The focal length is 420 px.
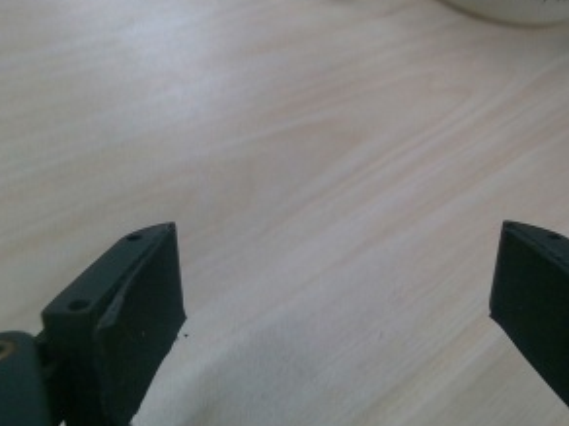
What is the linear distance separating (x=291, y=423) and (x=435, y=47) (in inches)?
9.08

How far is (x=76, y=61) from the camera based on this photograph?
8.86 inches

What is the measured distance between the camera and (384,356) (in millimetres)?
145

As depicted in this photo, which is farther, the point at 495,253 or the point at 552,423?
the point at 495,253

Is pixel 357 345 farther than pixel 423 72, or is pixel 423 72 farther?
pixel 423 72

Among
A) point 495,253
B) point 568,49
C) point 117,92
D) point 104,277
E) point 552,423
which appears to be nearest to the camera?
point 104,277

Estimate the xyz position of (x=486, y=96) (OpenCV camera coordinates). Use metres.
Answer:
(0.114, -0.066, 0.235)

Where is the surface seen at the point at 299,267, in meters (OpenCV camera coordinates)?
(0.006, 0.021, 0.164)

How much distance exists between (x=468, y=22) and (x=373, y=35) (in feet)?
0.24

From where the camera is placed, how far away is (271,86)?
225 millimetres

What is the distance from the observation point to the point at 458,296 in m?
0.16

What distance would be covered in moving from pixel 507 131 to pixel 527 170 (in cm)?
2.7

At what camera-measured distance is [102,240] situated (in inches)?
6.48

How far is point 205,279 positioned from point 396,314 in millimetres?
72

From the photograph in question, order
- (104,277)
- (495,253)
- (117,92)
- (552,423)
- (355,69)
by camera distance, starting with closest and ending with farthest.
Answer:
(104,277)
(552,423)
(495,253)
(117,92)
(355,69)

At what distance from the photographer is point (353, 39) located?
0.26 meters

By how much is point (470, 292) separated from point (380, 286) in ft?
0.12

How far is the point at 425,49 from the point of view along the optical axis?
257 millimetres

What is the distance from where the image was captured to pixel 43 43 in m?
0.23

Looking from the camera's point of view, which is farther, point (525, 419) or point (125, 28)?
point (125, 28)

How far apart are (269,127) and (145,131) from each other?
0.06 meters

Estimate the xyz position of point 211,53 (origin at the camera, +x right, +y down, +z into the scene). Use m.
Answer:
(-0.040, -0.089, 0.237)

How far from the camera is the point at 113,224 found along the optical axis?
0.553ft
